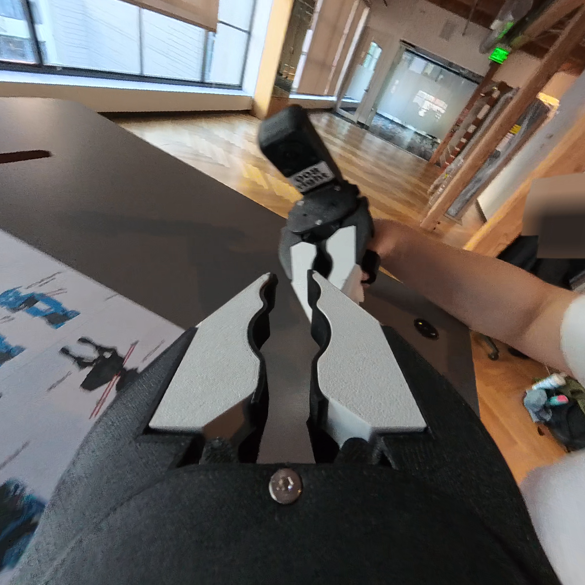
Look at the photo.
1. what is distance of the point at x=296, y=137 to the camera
~212 millimetres.
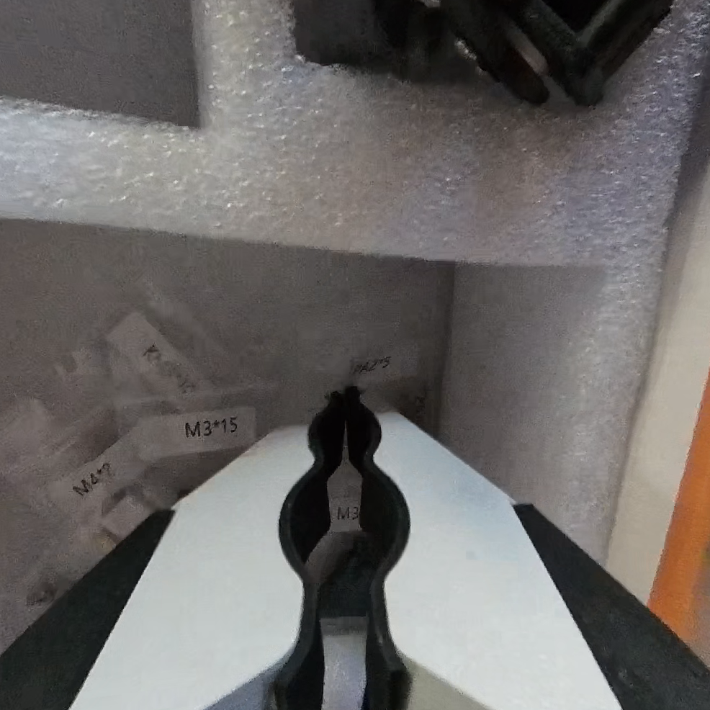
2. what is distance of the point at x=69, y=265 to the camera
~138 millimetres.
